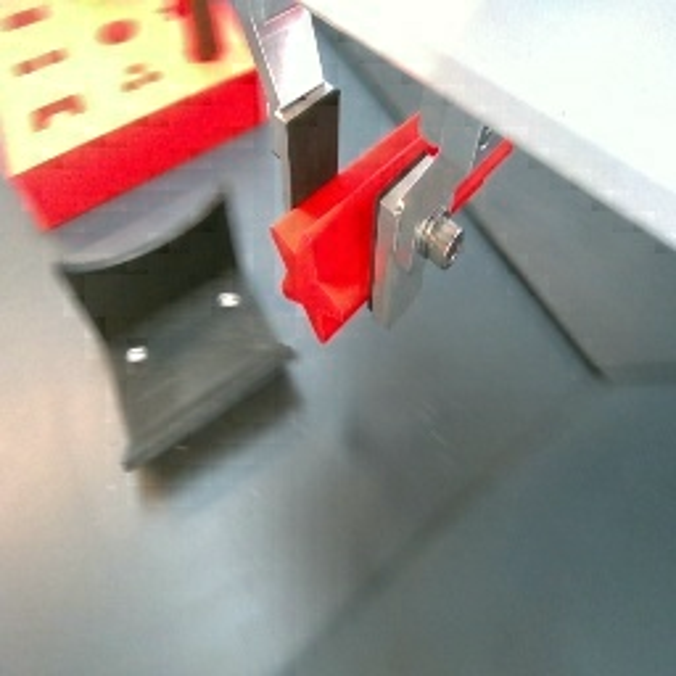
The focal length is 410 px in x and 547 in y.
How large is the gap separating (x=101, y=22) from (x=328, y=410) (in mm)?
386

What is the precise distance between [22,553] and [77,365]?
10.3 cm

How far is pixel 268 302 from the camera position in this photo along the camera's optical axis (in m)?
0.34

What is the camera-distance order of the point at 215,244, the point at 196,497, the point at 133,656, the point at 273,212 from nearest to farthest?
the point at 133,656, the point at 196,497, the point at 215,244, the point at 273,212

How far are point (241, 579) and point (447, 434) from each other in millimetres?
160

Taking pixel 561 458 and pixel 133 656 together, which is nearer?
pixel 133 656

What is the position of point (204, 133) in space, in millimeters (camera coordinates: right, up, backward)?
(-125, 152, -406)

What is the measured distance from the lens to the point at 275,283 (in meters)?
0.35

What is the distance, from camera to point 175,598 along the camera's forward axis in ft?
0.83

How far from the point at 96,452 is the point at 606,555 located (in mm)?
343

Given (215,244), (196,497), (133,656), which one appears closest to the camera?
(133,656)

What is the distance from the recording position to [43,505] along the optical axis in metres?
0.27

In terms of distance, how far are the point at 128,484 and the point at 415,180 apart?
257 mm

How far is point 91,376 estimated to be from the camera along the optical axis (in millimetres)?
313

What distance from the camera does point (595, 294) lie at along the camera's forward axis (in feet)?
1.03

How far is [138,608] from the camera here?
0.25 meters

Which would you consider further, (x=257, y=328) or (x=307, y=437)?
(x=257, y=328)

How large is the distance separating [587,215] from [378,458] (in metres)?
0.22

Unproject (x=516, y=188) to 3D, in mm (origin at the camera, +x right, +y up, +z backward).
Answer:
(162, 97, -357)

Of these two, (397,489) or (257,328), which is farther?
(257,328)

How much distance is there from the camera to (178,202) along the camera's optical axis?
38.9cm

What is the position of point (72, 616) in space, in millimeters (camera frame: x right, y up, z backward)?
(-156, -127, -247)

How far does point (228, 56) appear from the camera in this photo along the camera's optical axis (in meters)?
0.40
